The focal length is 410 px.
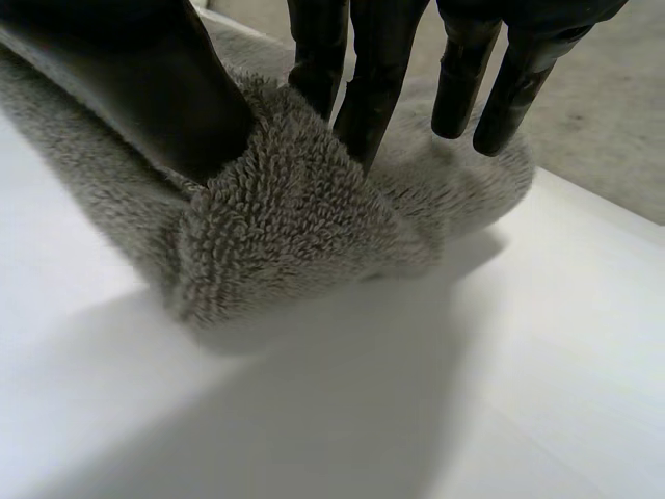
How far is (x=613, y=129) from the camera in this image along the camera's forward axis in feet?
1.75

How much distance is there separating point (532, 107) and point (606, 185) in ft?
0.48

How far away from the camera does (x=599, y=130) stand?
543mm

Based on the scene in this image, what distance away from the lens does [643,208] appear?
533 mm

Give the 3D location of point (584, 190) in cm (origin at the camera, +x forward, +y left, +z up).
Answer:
(55.6, -35.0, 7.6)

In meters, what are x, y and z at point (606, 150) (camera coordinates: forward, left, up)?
(0.543, -0.371, 0.129)

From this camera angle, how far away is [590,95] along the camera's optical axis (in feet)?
1.77

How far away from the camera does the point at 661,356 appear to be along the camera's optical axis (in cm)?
20.8

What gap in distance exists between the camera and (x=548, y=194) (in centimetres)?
43.5

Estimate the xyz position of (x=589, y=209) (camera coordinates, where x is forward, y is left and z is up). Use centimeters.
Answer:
(45.1, -28.9, 4.1)

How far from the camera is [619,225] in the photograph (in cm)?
43.4

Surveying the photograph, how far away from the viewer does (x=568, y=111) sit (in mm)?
558

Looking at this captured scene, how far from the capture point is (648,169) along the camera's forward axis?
1.712 feet

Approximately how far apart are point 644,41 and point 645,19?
0.02 m
